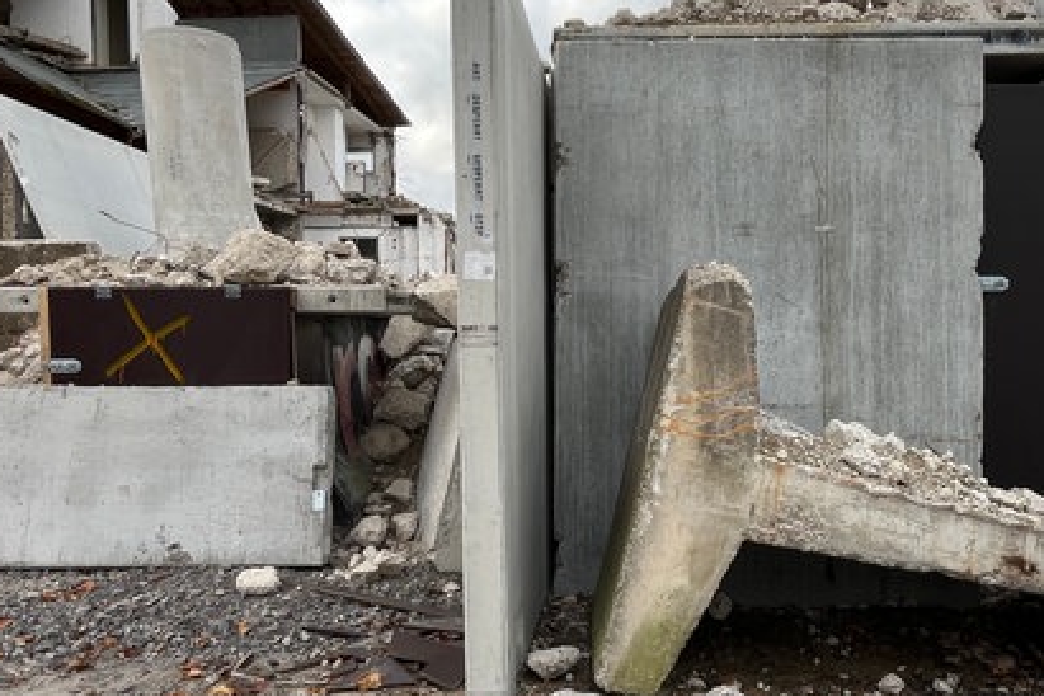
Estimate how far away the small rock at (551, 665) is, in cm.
377.0
